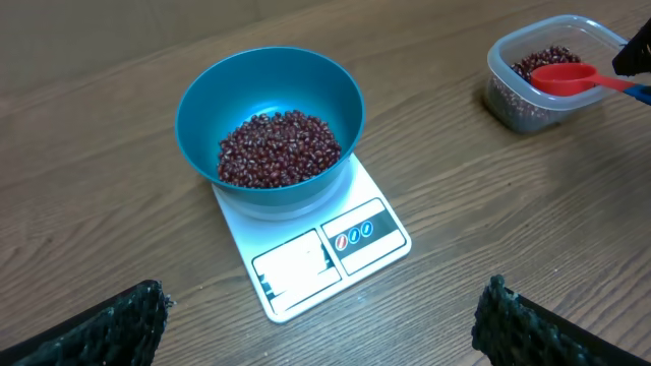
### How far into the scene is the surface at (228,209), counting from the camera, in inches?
I'd say 13.0 in.

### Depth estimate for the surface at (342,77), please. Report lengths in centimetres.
The camera is 32.1 cm from the surface at (342,77).

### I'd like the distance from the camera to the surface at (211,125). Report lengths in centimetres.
Looks like 33.6 cm.

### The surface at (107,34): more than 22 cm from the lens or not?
yes

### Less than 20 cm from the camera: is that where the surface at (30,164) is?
no

